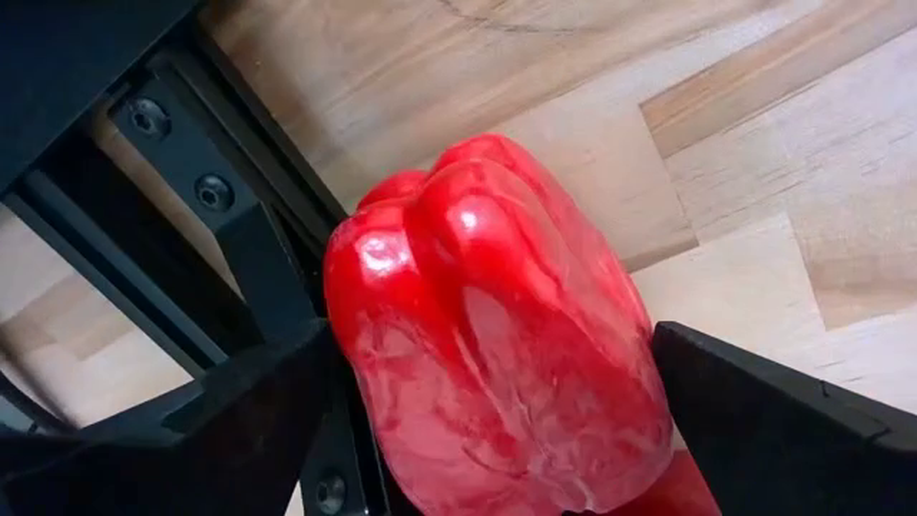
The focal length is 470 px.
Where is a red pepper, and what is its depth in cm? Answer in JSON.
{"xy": [495, 337], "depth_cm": 8.5}
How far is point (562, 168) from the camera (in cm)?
12.4
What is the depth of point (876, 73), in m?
0.104
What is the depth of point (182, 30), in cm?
9.7
